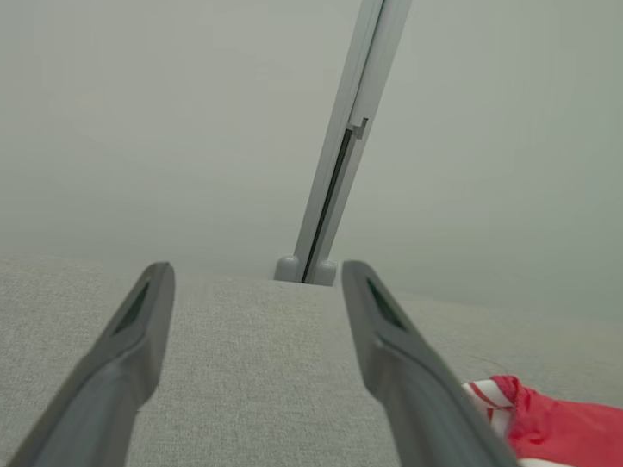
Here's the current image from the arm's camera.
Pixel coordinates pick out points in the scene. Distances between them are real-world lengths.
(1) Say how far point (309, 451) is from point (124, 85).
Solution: Looks like 55.2 cm.
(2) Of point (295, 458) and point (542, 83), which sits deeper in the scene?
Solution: Point (542, 83) sits farther back.
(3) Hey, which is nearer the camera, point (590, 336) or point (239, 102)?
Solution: I'd say point (590, 336).
